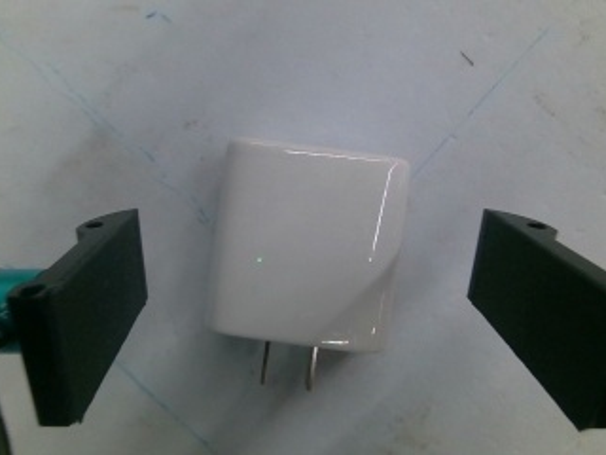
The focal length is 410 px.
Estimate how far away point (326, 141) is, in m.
0.126
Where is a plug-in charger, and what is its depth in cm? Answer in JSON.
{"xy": [305, 249], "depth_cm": 10.2}
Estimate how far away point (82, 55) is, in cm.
12.7
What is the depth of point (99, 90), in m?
0.127
